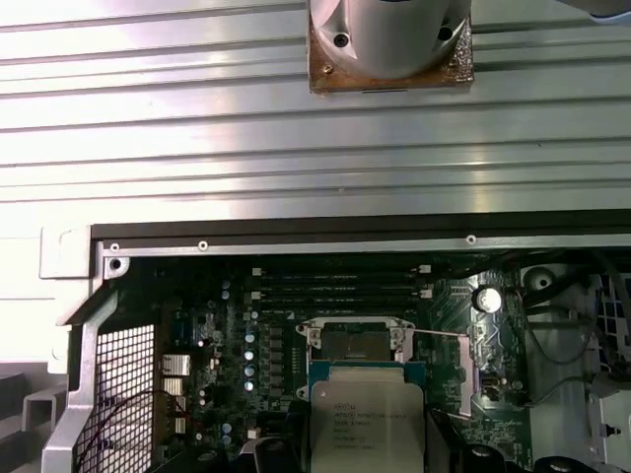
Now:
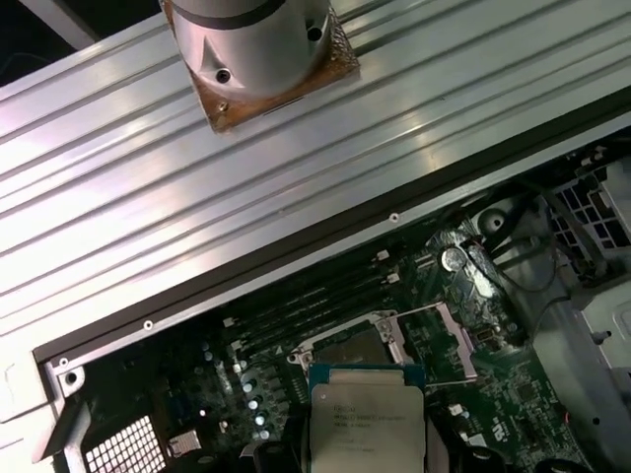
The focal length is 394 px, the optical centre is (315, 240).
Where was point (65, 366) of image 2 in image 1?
[115, 251]
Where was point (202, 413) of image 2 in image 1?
[200, 344]
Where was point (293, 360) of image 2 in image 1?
[301, 330]
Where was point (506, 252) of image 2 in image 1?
[540, 314]
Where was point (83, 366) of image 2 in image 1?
[130, 258]
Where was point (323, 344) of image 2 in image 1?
[334, 327]
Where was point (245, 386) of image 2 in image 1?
[248, 336]
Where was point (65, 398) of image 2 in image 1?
[104, 280]
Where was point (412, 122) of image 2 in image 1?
[498, 155]
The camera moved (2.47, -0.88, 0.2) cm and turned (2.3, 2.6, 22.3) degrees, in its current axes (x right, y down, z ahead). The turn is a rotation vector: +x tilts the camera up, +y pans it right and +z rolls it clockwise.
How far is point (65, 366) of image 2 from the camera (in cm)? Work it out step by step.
Same point in image 1: (115, 251)
Lens distortion: small
Without the rotation = (115, 251) rotated by (-2.3, -2.6, -22.3) degrees = (114, 348)
Disparity in x = 114 - 65 = 49 px
Pixels from centre = 114 - 315 = -201 px
Depth = (focal length × move right - pixels from centre × move ahead) / disparity = (394 × 2.47 - (-201) × 0.2) / 49 = (973.18 - (-40.2)) / 49 = 1013.38 / 49 = 20.7 cm
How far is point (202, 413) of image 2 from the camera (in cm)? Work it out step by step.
Same point in image 1: (200, 344)
Lens distortion: small
Without the rotation = (200, 344) rotated by (-2.3, -2.6, -22.3) degrees = (232, 403)
Disparity in x = 232 - 202 = 30 px
Pixels from centre = 232 - 315 = -83 px
Depth = (focal length × move right - pixels from centre × move ahead) / disparity = (394 × 2.47 - (-83) × 0.2) / 30 = (973.18 - (-16.6)) / 30 = 989.78 / 30 = 33.0 cm
